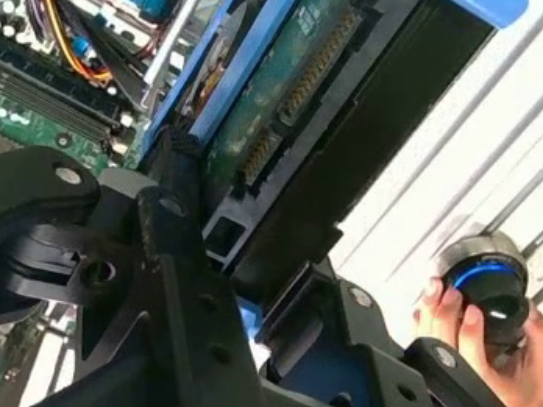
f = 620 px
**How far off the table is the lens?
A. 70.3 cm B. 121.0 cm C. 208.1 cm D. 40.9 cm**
D

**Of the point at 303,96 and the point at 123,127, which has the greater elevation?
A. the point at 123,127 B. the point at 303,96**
B

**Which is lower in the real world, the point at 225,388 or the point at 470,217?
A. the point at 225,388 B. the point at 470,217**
B

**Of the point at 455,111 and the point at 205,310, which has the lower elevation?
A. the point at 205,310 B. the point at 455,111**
B

